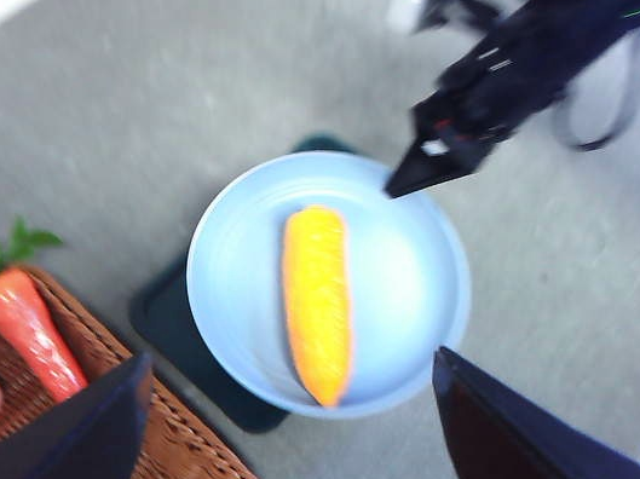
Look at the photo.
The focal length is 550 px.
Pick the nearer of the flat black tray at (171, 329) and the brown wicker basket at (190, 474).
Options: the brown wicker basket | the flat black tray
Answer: the brown wicker basket
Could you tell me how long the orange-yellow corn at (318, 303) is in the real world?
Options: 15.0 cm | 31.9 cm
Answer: 15.0 cm
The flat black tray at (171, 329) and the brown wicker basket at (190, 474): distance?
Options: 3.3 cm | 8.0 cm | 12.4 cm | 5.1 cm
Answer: 12.4 cm
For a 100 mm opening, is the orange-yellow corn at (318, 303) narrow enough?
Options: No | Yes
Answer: Yes
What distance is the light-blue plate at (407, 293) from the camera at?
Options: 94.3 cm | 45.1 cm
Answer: 45.1 cm
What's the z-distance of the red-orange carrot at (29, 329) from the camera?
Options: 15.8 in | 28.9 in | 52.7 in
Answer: 15.8 in
